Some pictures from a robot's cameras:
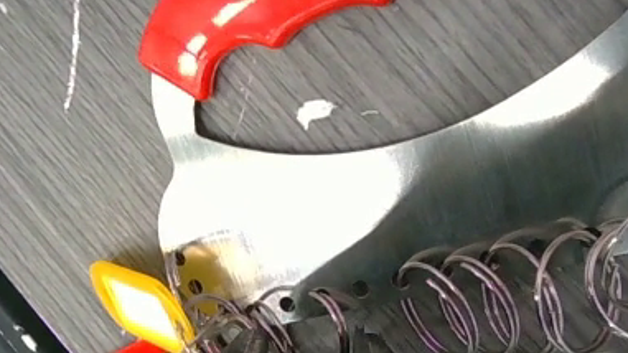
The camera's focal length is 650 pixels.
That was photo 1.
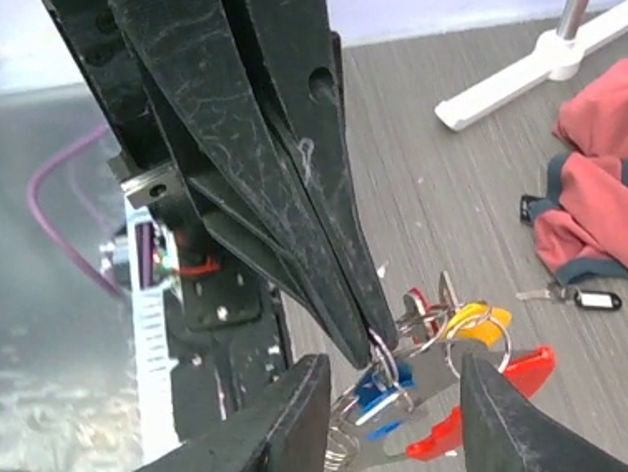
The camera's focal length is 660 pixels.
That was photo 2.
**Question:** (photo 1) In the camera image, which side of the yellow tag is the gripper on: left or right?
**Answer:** right

